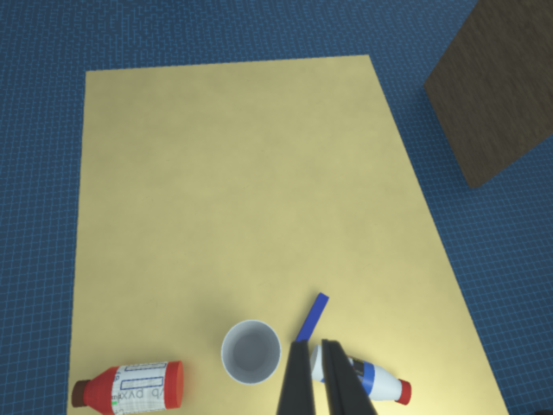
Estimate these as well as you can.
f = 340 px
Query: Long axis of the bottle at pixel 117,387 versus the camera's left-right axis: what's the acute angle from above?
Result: Roughly 5°
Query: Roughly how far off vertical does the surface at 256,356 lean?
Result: Roughly 90°
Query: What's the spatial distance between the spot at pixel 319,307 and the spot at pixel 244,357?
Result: Roughly 128 mm
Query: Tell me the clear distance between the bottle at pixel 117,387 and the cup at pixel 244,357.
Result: Roughly 61 mm
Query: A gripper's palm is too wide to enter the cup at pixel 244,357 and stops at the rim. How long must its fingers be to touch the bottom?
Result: Roughly 84 mm
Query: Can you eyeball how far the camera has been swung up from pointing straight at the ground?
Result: Roughly 25°
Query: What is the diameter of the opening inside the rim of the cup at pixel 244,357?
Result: Roughly 69 mm
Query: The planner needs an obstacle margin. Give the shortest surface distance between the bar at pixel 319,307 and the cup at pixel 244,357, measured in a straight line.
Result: Roughly 34 mm
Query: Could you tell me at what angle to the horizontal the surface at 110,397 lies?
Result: Roughly 13°
